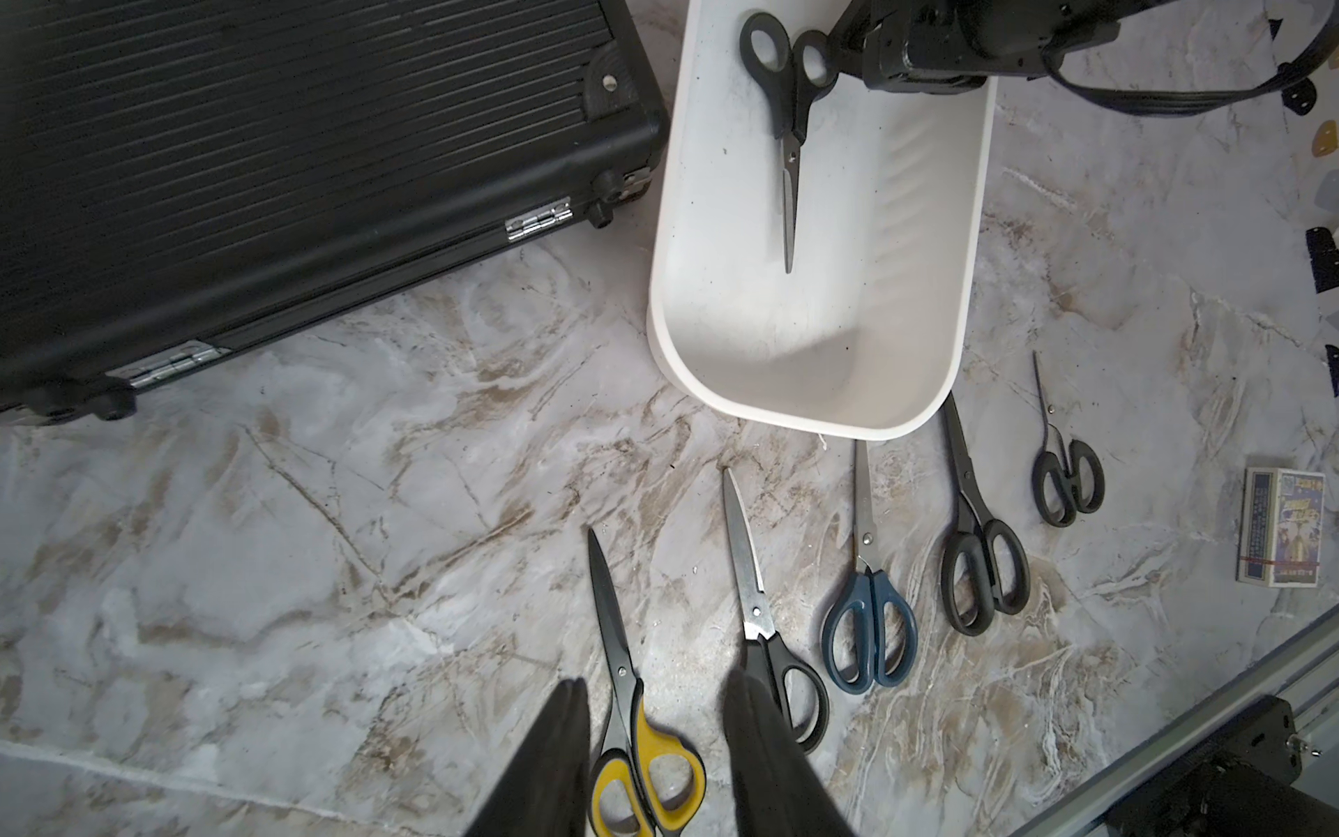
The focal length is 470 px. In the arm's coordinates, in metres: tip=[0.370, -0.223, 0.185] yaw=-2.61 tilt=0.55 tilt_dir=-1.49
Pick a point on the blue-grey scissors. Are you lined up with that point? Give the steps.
Blue-grey scissors: pixel (872, 594)
Going straight down, the gripper lands at: (585, 534)
Error right in the picture ≈ 0.175 m
Error up in the picture ≈ -0.043 m
Picture right, in the arm's axes = (cos(yaw), sin(yaw)) = (cos(-2.61), sin(-2.61)) = (-0.862, -0.507)
Picture up, in the arm's axes = (-sin(yaw), cos(yaw)) = (0.507, -0.862)
Move = error right · picture right + error up · picture up = 0.175 · (-0.862, -0.507) + (-0.043) · (0.507, -0.862) = (-0.173, -0.052) m
Target = tip + move = (0.370, -0.223) + (-0.173, -0.052) = (0.197, -0.275) m
Length of the move = √((-0.173)² + (-0.052)²) = 0.181 m
Lined up (within 0.02 m)? 0.181 ≥ 0.02, so no
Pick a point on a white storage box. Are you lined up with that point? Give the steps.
White storage box: pixel (825, 350)
Going straight down, the gripper lands at: (585, 534)
Error right in the picture ≈ 0.146 m
Error up in the picture ≈ 0.098 m
Picture right, in the arm's axes = (cos(yaw), sin(yaw)) = (cos(-2.61), sin(-2.61)) = (-0.862, -0.507)
Picture up, in the arm's axes = (-sin(yaw), cos(yaw)) = (0.507, -0.862)
Move = error right · picture right + error up · picture up = 0.146 · (-0.862, -0.507) + 0.098 · (0.507, -0.862) = (-0.076, -0.158) m
Target = tip + move = (0.370, -0.223) + (-0.076, -0.158) = (0.294, -0.381) m
Length of the move = √((-0.076)² + (-0.158)²) = 0.175 m
Lined up (within 0.02 m)? 0.175 ≥ 0.02, so no
